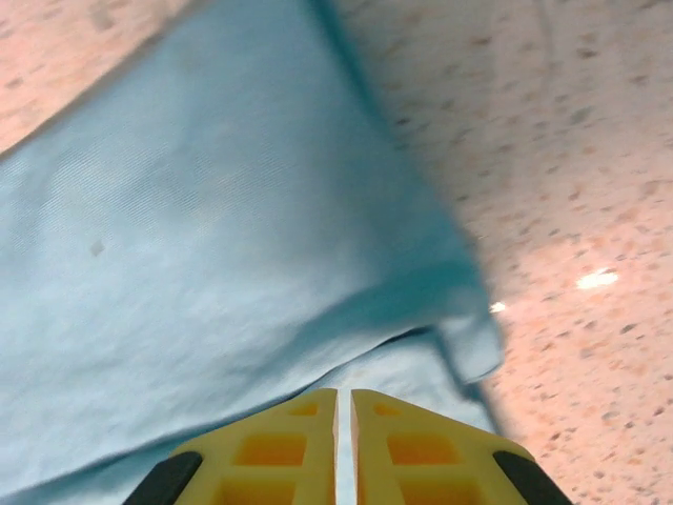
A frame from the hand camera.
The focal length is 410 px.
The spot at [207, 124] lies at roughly 10.7 cm from the camera.
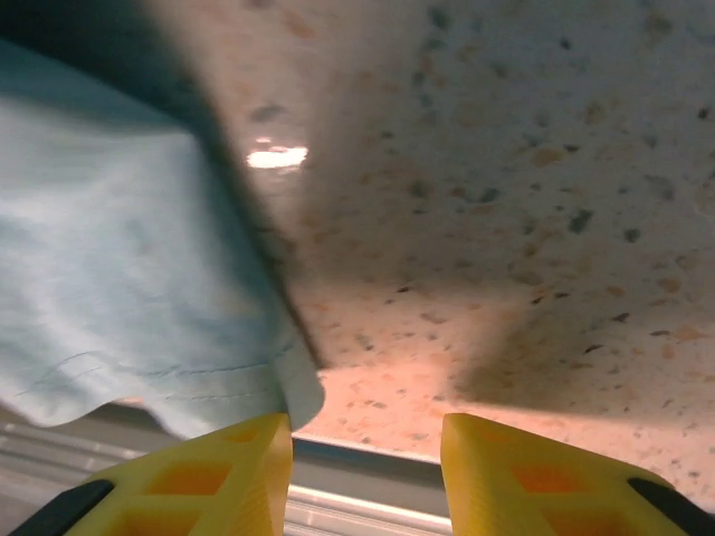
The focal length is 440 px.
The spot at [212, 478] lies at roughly 7.2 cm from the camera.
